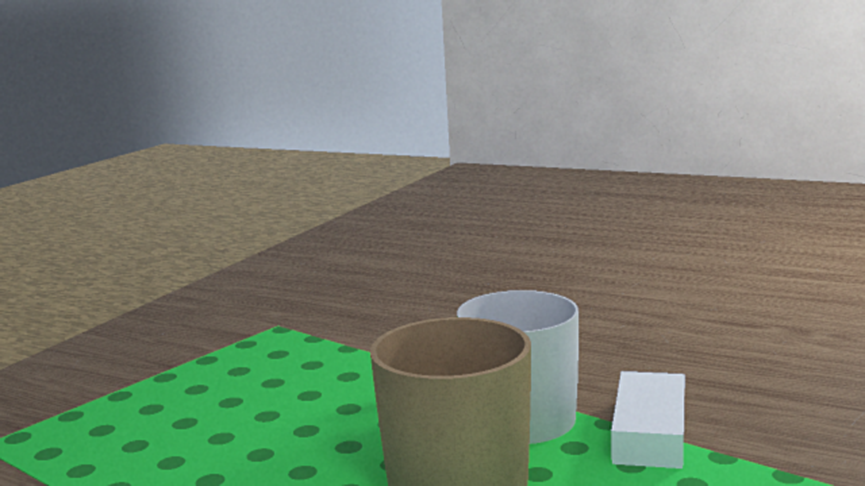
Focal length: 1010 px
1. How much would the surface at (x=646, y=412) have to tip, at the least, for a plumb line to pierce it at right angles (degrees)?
0
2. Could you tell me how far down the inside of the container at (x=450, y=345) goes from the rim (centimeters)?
8.6
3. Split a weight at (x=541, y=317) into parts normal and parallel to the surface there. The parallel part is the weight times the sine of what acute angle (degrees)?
89
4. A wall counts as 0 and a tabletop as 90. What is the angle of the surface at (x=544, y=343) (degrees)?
0
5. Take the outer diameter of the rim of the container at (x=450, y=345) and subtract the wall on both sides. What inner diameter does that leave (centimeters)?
8.7
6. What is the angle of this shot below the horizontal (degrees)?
16
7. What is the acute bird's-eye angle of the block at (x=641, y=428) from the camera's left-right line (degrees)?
76
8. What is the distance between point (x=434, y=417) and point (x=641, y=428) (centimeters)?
14.4
